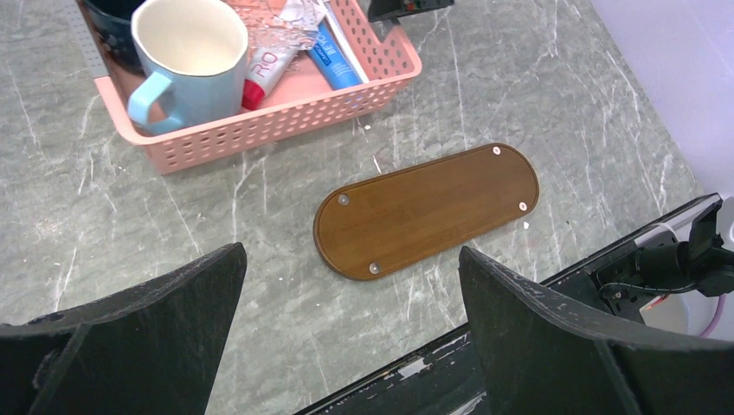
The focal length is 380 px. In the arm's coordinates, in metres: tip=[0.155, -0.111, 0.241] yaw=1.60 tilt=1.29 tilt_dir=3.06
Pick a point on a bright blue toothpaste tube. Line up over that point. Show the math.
Bright blue toothpaste tube: at (325, 52)
Spot straight below the gripper: (271, 313)
Error right in the image ≈ 0.027 m
Error up in the image ≈ 0.293 m
Image right, in the arm's axes = (cos(yaw), sin(yaw)) = (cos(1.60), sin(1.60)) = (-0.029, 1.000)
Image up, in the arm's axes = (-sin(yaw), cos(yaw)) = (-1.000, -0.029)
Move = error right × image right + error up × image up = 0.027 × (-0.029, 1.000) + 0.293 × (-1.000, -0.029) = (-0.294, 0.019) m
New position = tip + move = (0.155, -0.111) + (-0.294, 0.019) = (-0.139, -0.092) m
Distance to move = √((-0.294)² + 0.019²) = 0.295 m
Lined up already (within 0.02 m)? 0.295 ≥ 0.02, so no
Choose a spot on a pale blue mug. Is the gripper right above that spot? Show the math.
Pale blue mug: at (189, 34)
Spot straight below the gripper: (271, 313)
Error right in the image ≈ -0.101 m
Error up in the image ≈ 0.206 m
Image right, in the arm's axes = (cos(yaw), sin(yaw)) = (cos(1.60), sin(1.60)) = (-0.029, 1.000)
Image up, in the arm's axes = (-sin(yaw), cos(yaw)) = (-1.000, -0.029)
Move = error right × image right + error up × image up = -0.101 × (-0.029, 1.000) + 0.206 × (-1.000, -0.029) = (-0.203, -0.107) m
New position = tip + move = (0.155, -0.111) + (-0.203, -0.107) = (-0.048, -0.218) m
Distance to move = √((-0.203)² + (-0.107)²) = 0.229 m
Lined up (within 0.02 m)? 0.229 ≥ 0.02, so no
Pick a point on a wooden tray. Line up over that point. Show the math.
Wooden tray: at (406, 213)
Spot straight below the gripper: (271, 313)
Error right in the image ≈ 0.128 m
Error up in the image ≈ 0.108 m
Image right, in the arm's axes = (cos(yaw), sin(yaw)) = (cos(1.60), sin(1.60)) = (-0.029, 1.000)
Image up, in the arm's axes = (-sin(yaw), cos(yaw)) = (-1.000, -0.029)
Move = error right × image right + error up × image up = 0.128 × (-0.029, 1.000) + 0.108 × (-1.000, -0.029) = (-0.112, 0.125) m
New position = tip + move = (0.155, -0.111) + (-0.112, 0.125) = (0.043, 0.014) m
Distance to move = √((-0.112)² + 0.125²) = 0.168 m
Lined up already (within 0.02 m)? 0.168 ≥ 0.02, so no
